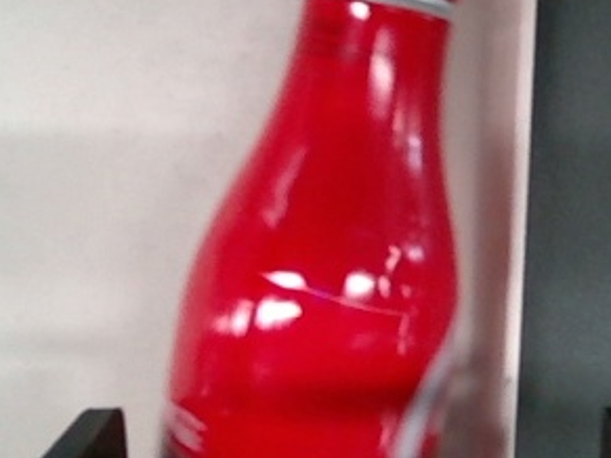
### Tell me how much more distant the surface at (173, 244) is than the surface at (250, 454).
~4.4 cm

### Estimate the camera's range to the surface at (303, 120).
~15.3 cm

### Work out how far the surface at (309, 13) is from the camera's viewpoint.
~15.5 cm

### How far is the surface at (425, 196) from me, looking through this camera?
~15.6 cm

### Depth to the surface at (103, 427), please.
~14.1 cm

